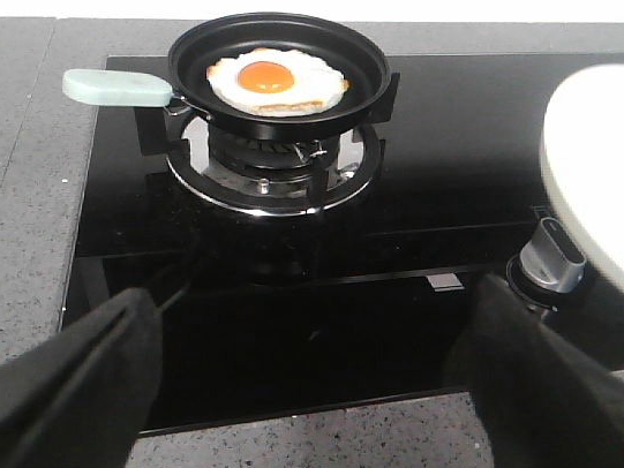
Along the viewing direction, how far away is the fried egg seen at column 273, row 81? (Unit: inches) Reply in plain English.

The fried egg seen at column 273, row 81 lies at roughly 16 in from the camera.

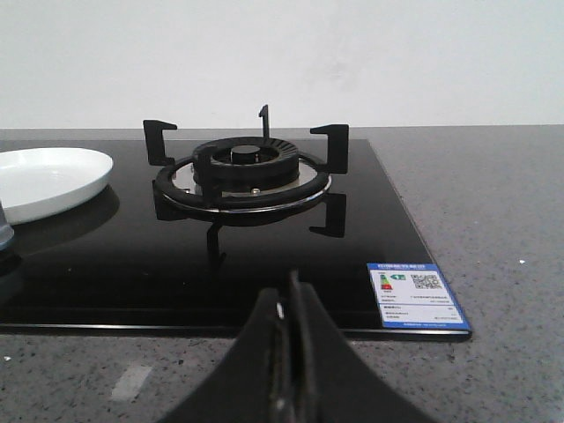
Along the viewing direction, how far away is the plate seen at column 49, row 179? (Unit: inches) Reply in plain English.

The plate seen at column 49, row 179 lies at roughly 18 in from the camera.

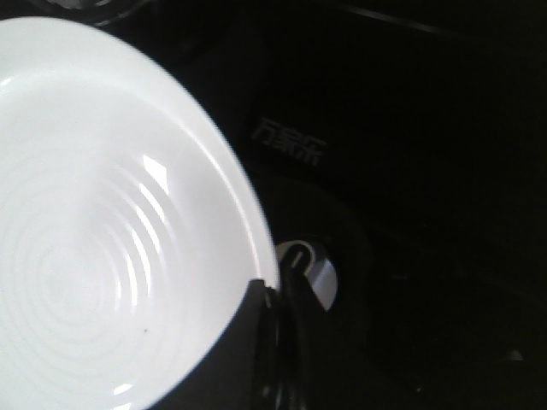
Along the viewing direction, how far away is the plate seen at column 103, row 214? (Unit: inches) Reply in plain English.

The plate seen at column 103, row 214 lies at roughly 6 in from the camera.

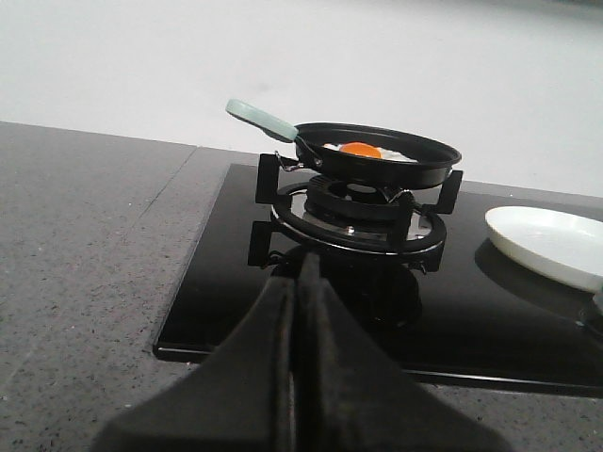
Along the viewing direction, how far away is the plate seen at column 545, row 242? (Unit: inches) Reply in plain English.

The plate seen at column 545, row 242 lies at roughly 19 in from the camera.

